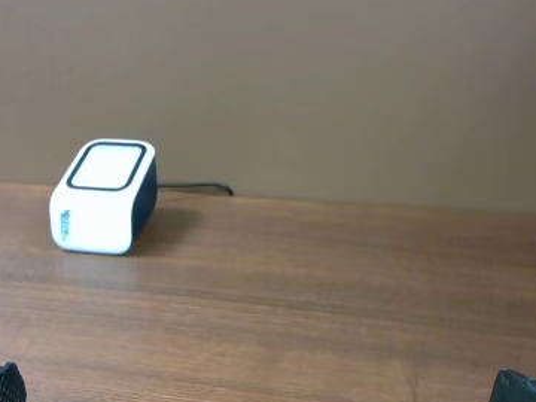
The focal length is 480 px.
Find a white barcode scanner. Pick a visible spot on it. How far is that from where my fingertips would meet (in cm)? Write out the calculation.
Where the fingertips would meet: at (255, 391), depth ≈ 9.5 cm
White barcode scanner: at (106, 191), depth ≈ 49.2 cm
Ahead = object depth − fingertip depth = 49.2 − 9.5 = 39.7 cm
Right of the fingertips ≈ -15.2 cm
Down from the fingertips ≈ -5.8 cm
Distance = √(ahead² + right² + down²) = √(39.7² + (-15.2)² + (-5.8)²) = 42.9 cm
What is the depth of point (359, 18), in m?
0.525
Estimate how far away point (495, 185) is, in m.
0.590
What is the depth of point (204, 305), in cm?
42.3
